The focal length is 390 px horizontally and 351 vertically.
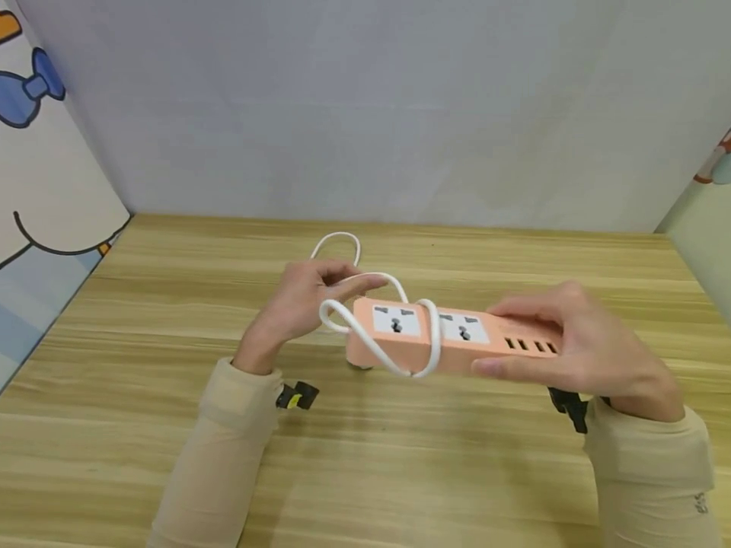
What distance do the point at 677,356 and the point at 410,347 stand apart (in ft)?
1.64

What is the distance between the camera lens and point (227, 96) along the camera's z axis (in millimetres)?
615

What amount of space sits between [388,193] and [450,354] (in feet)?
1.65

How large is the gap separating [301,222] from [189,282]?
0.25 m

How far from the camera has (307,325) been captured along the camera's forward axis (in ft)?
1.18

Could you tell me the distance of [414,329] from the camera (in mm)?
275

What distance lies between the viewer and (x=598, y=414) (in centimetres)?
31.7

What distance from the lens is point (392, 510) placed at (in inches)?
16.30

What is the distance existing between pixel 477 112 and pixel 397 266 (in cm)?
29.7

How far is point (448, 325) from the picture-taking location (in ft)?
0.94

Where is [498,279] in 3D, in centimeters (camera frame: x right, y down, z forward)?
(20.7, 1.0, 61.6)

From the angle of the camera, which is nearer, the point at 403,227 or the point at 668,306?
the point at 668,306

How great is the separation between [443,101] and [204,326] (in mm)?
531

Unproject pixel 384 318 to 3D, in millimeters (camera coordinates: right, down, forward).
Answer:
(13, 36, 281)

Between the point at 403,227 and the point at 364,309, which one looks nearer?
the point at 364,309

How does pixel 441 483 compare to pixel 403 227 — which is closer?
pixel 441 483

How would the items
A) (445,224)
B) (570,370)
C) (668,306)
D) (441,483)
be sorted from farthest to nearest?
(445,224) > (668,306) > (441,483) > (570,370)

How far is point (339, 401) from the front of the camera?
501 mm

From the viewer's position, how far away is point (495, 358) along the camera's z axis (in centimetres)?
26.6

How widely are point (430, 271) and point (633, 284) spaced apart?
0.31 metres

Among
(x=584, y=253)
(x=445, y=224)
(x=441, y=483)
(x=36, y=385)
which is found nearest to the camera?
(x=441, y=483)

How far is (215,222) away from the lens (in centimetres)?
74.9

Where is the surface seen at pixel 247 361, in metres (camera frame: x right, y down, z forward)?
(-0.109, 0.089, 0.352)
